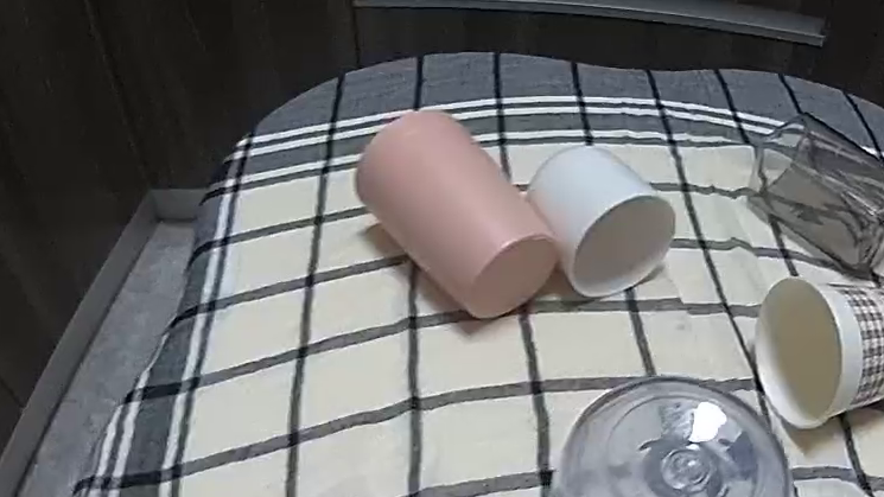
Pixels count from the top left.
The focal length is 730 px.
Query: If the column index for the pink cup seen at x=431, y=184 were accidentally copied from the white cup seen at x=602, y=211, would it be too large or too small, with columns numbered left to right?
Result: too large
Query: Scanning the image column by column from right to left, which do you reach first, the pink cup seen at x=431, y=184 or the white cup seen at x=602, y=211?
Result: the white cup
